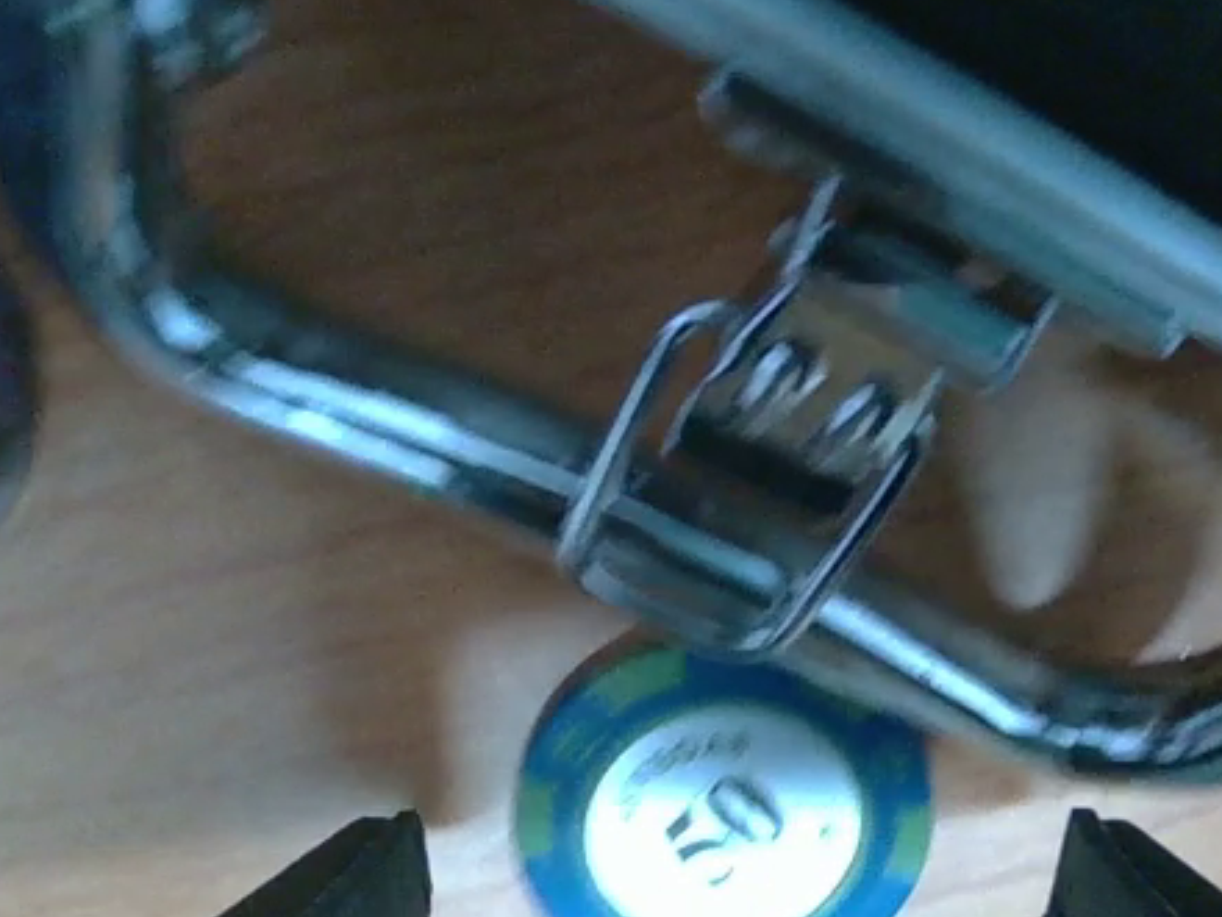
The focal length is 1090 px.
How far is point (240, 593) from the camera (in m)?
0.10
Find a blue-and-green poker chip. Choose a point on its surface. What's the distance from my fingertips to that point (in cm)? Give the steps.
Where the fingertips would meet: at (743, 879), depth ≈ 9.5 cm
Blue-and-green poker chip: at (720, 821), depth ≈ 10.2 cm
Ahead = object depth - fingertip depth = 10.2 - 9.5 = 0.7 cm
Right of the fingertips ≈ -0.2 cm
Down from the fingertips ≈ -0.3 cm
Total distance = √(ahead² + right² + down²) = √(0.7² + (-0.2)² + (-0.3)²) = 0.8 cm
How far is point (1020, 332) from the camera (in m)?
0.06
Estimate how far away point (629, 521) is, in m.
0.08
